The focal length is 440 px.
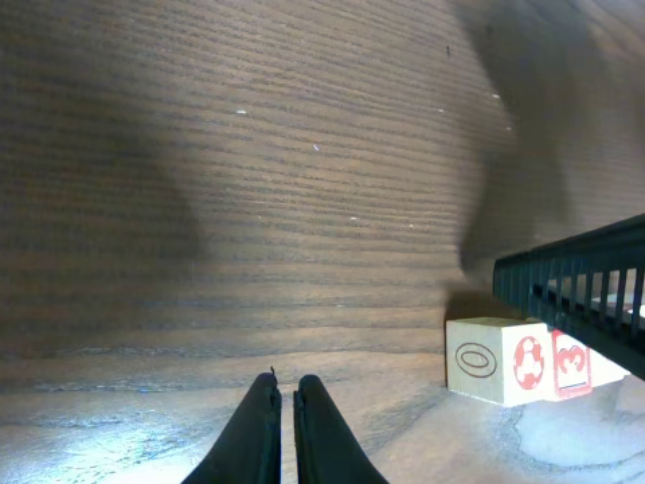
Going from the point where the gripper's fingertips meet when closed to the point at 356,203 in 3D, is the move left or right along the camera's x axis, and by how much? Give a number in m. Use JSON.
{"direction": "right", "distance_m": 0.022}

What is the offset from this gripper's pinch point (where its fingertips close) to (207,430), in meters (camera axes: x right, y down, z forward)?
(-0.028, 0.026, 0.041)

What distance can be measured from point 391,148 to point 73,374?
145mm

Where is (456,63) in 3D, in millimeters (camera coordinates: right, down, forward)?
(64, -86, 216)

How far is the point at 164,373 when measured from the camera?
0.425ft

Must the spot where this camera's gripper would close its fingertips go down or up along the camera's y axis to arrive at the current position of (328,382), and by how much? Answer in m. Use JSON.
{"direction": "down", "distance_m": 0.018}

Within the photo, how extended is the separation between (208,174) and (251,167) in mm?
16

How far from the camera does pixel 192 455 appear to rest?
133 mm

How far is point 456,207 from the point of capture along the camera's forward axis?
210mm

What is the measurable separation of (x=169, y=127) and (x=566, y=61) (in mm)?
251

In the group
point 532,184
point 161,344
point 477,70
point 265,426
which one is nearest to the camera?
point 265,426

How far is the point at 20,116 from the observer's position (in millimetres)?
112

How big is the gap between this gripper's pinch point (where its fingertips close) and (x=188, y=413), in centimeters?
5.4

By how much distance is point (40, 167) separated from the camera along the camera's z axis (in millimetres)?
114

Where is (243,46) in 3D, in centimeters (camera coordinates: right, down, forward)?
(-2.8, -6.9, 15.2)

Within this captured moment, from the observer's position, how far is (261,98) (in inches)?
6.09

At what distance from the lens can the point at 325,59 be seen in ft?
0.56

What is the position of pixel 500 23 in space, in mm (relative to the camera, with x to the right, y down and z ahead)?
(95, -117, 240)

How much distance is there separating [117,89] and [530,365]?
18.0cm

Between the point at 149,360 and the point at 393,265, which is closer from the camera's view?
the point at 149,360

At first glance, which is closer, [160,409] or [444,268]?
[160,409]

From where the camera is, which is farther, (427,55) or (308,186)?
(427,55)

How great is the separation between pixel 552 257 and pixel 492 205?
0.187 feet

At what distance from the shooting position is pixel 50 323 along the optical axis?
0.370ft

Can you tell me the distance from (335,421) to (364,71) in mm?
151

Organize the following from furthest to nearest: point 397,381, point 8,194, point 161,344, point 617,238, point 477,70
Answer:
1. point 477,70
2. point 397,381
3. point 617,238
4. point 161,344
5. point 8,194

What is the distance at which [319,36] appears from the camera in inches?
6.74
